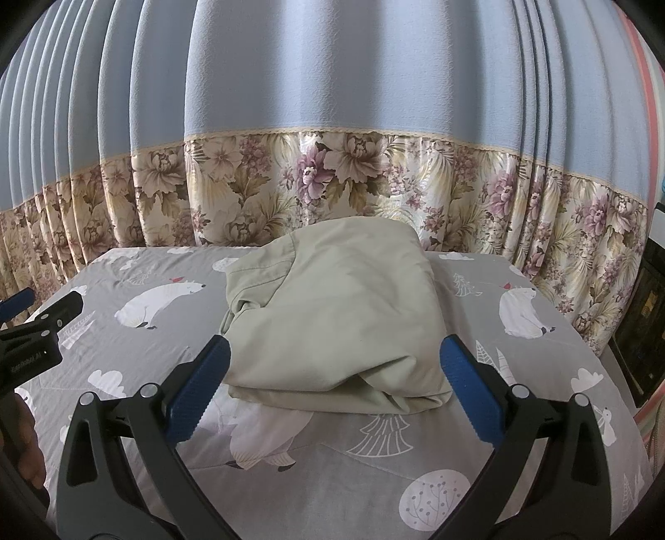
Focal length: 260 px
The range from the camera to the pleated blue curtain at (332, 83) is 0.426 m.
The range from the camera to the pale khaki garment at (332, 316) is 0.208 m.
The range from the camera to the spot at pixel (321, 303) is 0.232 m.
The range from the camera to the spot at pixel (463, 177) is 0.573 m.
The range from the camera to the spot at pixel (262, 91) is 0.450 m.
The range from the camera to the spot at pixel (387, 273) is 0.274 m.
